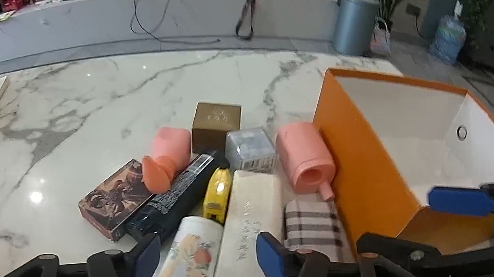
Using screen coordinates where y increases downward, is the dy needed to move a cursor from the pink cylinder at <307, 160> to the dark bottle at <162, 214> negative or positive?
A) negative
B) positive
B
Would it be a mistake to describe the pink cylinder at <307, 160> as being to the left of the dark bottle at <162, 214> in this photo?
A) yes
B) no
A
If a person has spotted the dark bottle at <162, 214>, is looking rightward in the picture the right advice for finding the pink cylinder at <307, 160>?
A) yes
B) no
A
